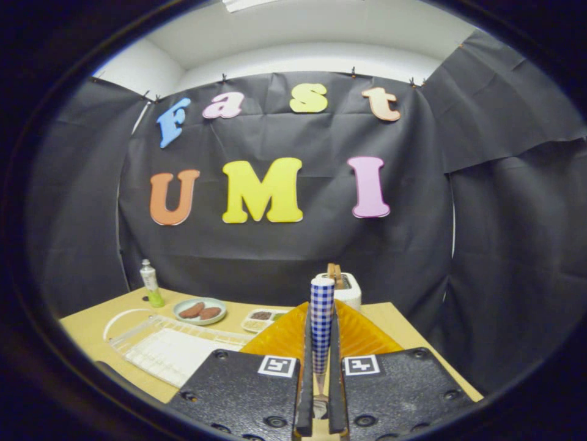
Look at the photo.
camera to the point at column 402, row 228 longer than camera to the spot at column 200, row 310?
yes
Compute the depth of the spot at column 350, row 293 in camera coordinates.
44.3 cm
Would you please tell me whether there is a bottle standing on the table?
Yes, there is a bottle standing on the left side of the table.
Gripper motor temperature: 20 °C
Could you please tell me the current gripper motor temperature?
20 °C
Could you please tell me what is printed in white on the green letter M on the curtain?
The M is plain yellow, with nothing printed in white.
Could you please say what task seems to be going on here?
Handling a utensil with a checkered handle.
